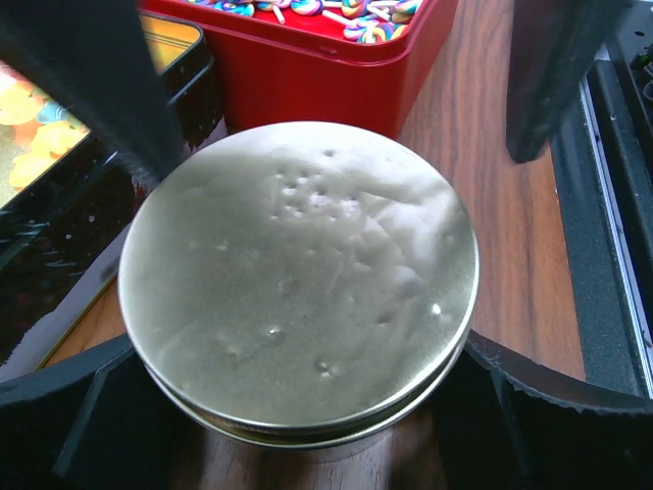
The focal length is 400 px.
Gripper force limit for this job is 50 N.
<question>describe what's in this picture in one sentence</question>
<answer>A round metal tin with a dented lid sits between dark gripper fingers on a wood-grain surface, with a red container of swirly colourful lollipops behind it and a black-edged container with yellow and orange pieces on the left.</answer>
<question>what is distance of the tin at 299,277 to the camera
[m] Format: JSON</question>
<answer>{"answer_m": 0.086}</answer>
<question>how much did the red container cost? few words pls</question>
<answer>Can't tell from a photo</answer>
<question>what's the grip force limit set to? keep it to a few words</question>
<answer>50 N</answer>
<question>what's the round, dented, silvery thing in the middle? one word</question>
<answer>Tin</answer>
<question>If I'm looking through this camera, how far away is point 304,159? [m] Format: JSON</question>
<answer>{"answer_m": 0.105}</answer>
